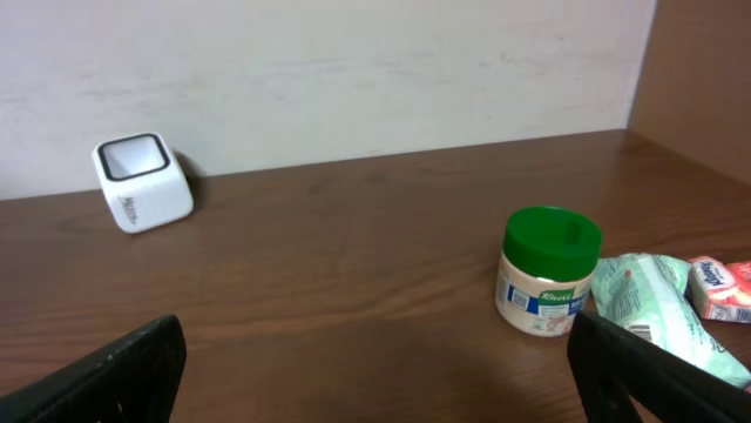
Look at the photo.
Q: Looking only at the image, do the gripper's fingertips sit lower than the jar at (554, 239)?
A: yes
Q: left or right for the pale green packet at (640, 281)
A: right
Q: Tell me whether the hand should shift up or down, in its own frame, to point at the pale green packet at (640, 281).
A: down
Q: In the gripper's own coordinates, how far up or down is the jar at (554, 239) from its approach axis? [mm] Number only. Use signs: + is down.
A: 57
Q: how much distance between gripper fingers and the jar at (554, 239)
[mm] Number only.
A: 212
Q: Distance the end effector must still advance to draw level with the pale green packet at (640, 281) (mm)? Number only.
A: 172
